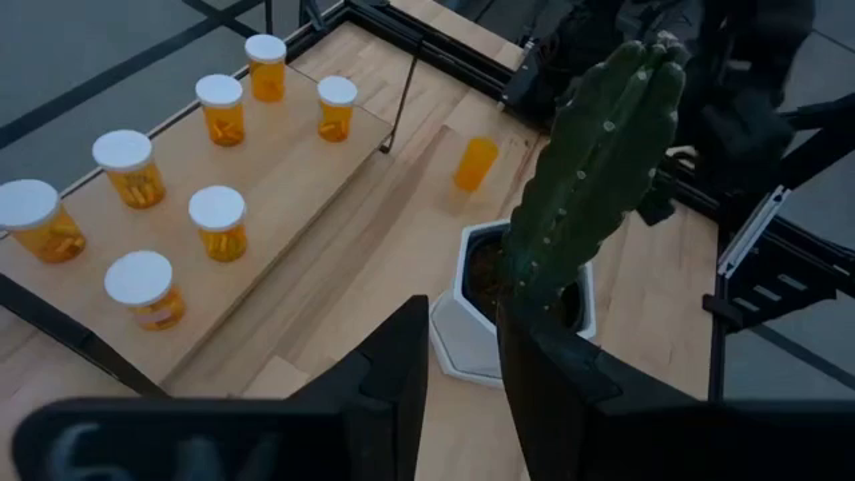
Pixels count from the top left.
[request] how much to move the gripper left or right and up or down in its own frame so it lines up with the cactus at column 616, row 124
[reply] 89mm right, then 37mm up.
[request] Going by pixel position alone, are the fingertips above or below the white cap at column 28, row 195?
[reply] Below.
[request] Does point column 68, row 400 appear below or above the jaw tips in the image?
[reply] Below.
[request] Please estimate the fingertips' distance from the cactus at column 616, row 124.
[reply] 172mm.
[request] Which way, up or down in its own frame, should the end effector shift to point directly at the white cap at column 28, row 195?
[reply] Down.
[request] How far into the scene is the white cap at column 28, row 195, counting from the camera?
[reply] 337mm.
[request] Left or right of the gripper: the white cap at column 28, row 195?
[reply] Left.
